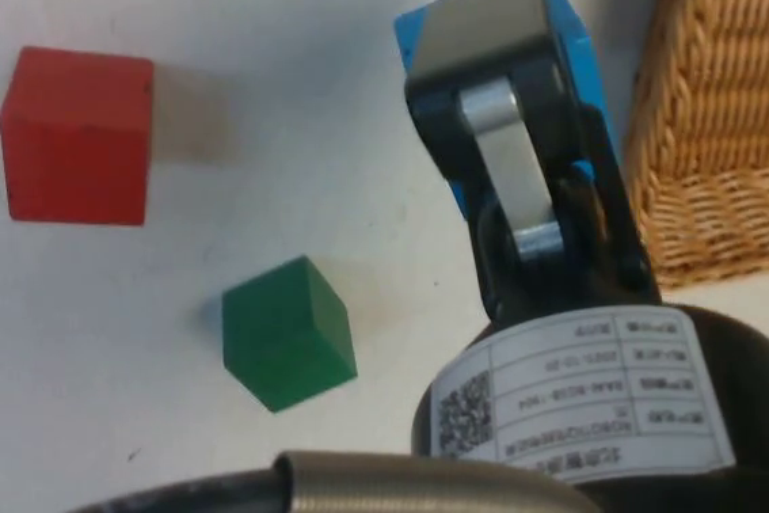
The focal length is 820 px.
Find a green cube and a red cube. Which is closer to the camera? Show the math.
Green cube: at (288, 342), depth ≈ 39.6 cm
Red cube: at (76, 109), depth ≈ 30.6 cm
Compare the depths: 30.6 < 39.6
Closer: red cube
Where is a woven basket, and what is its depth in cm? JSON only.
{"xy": [746, 154], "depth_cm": 42.4}
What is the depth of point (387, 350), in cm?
49.2
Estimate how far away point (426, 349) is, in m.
0.50
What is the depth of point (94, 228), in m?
0.39
